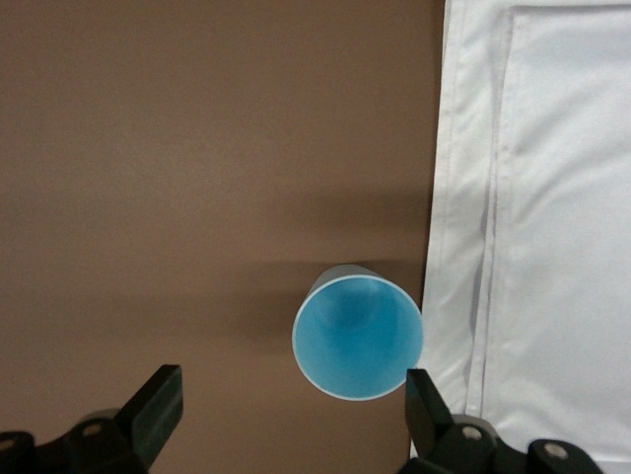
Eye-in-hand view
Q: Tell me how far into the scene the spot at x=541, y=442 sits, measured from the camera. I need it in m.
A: 0.100
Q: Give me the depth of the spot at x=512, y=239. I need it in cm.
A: 29.4
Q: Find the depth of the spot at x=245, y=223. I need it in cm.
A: 29.2
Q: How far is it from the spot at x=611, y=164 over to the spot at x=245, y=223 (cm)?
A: 28.3
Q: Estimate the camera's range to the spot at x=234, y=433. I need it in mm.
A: 314
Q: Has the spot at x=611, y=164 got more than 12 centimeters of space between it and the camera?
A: yes
